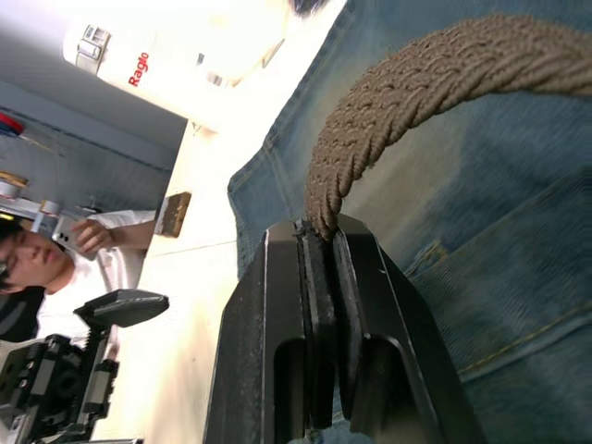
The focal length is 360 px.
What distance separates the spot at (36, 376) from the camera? The camera is 212 millimetres from the spot at (36, 376).
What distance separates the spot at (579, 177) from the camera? The camera is 117 millimetres from the spot at (579, 177).
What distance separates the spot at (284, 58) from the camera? The camera is 444 millimetres from the spot at (284, 58).
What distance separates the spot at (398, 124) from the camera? The camera is 64 millimetres from the spot at (398, 124).
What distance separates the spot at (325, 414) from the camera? The camera is 66 millimetres from the spot at (325, 414).
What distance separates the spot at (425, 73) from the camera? The camera is 64 millimetres from the spot at (425, 73).
